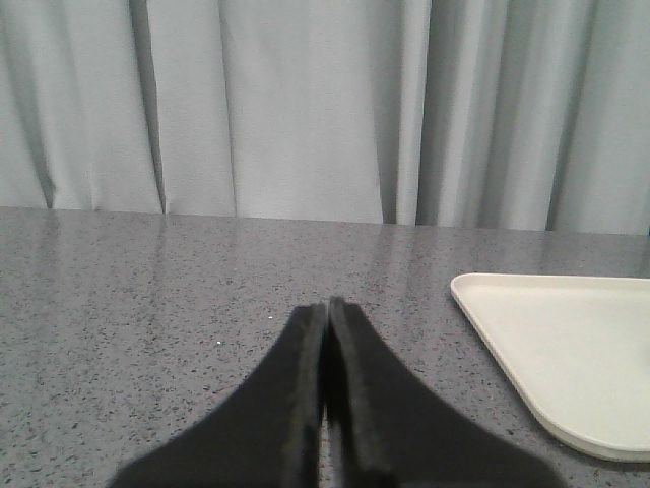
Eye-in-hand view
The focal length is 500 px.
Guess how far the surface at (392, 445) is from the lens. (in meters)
0.063 meters
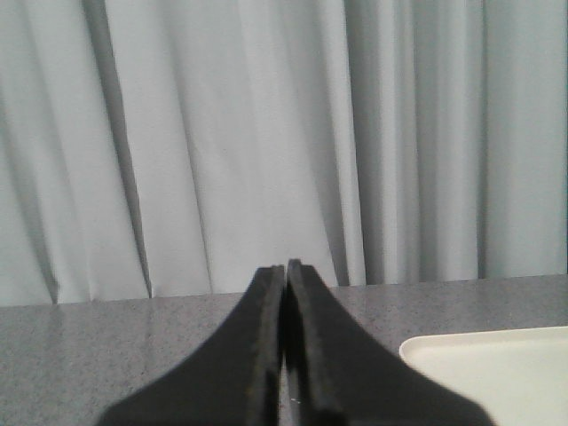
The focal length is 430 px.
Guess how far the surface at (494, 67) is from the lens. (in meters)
0.668 meters
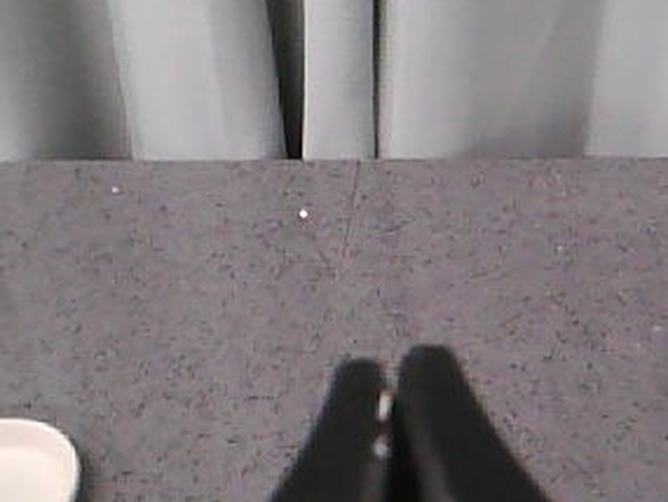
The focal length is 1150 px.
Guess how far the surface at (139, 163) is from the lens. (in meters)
0.656 meters
